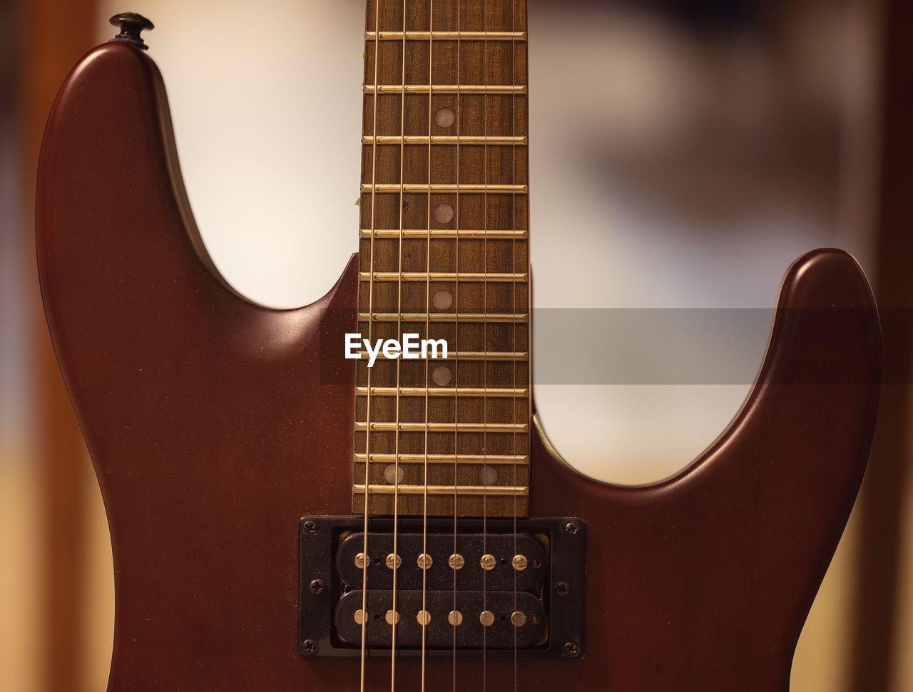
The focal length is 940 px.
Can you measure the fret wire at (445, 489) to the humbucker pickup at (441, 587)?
31 millimeters

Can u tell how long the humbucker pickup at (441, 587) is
90 millimeters

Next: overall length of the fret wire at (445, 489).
57 millimeters

